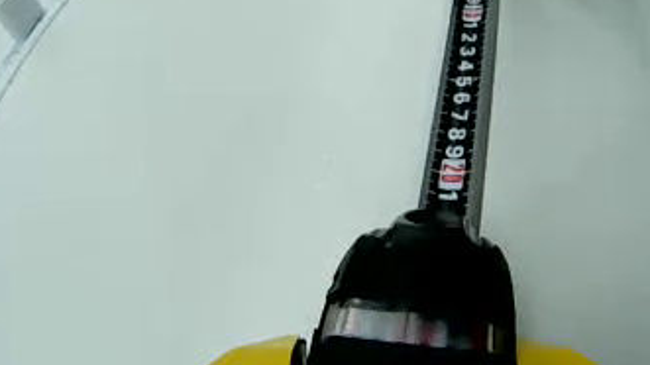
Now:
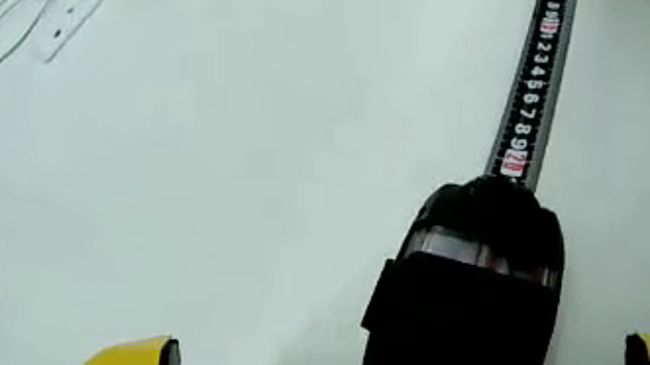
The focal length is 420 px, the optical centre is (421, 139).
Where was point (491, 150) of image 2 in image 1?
[426, 162]
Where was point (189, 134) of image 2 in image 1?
[115, 195]
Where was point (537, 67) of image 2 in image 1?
[464, 62]
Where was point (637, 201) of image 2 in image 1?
[596, 187]
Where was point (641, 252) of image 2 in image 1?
[609, 242]
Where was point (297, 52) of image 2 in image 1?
[210, 88]
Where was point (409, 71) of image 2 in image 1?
[327, 89]
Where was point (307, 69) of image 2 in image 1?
[222, 105]
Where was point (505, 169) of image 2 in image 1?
[443, 183]
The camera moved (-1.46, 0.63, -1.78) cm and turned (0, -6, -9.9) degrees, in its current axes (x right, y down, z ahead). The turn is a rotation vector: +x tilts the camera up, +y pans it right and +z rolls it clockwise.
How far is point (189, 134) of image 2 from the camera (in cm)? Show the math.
In image 1: (115, 195)
Lens distortion: too large to triangulate
Depth by eye: about 21.6 cm
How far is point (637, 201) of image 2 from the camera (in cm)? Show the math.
In image 1: (596, 187)
Lens distortion: too large to triangulate
Depth by eye: about 19.0 cm
